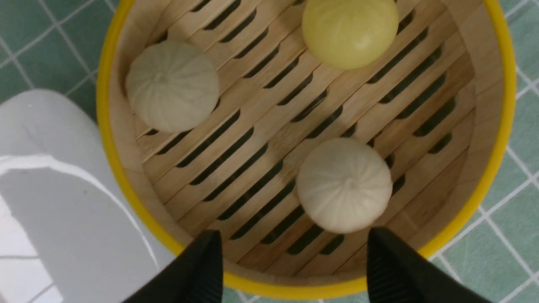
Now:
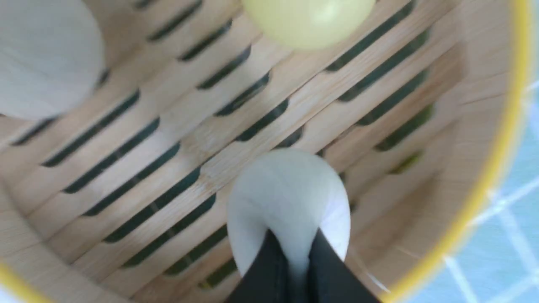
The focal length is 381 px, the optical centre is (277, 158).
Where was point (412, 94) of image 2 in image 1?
[436, 93]
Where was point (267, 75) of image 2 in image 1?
[325, 90]
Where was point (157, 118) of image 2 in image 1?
[252, 127]
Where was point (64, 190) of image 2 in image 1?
[190, 183]
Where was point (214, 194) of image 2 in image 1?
[294, 179]
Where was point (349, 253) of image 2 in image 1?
[402, 216]
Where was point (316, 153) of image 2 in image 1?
[368, 142]
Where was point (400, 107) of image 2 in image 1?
[428, 103]
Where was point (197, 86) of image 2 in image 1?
[277, 104]
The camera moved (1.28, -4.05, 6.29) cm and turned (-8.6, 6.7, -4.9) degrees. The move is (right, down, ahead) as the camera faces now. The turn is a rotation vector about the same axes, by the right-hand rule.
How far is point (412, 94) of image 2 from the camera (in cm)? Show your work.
Same point in image 1: (436, 93)
Lens distortion: small
With the camera's turn undone = (436, 93) rotated by (8.6, -6.7, 4.9) degrees = (398, 48)
Parallax in y = 48 - 94 = -46 px
Pixels from centre = 48 - 158 = -110 px
Depth = (focal length * move down - pixels from centre * move ahead) / parallax = (381 * (-4.05) - (-110) * 6.29) / (-46) = (-1543.05 - (-691.9)) / (-46) = -851.15 / (-46) = 18.5 cm
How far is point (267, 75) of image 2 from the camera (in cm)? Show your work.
Same point in image 1: (325, 90)
Lens distortion: small
With the camera's turn undone = (325, 90) rotated by (8.6, -6.7, 4.9) degrees = (289, 32)
Parallax in y = 32 - 75 = -43 px
Pixels from centre = 32 - 158 = -126 px
Depth = (focal length * move down - pixels from centre * move ahead) / parallax = (381 * (-4.05) - (-126) * 6.29) / (-43) = (-1543.05 - (-792.54)) / (-43) = -750.51 / (-43) = 17.5 cm
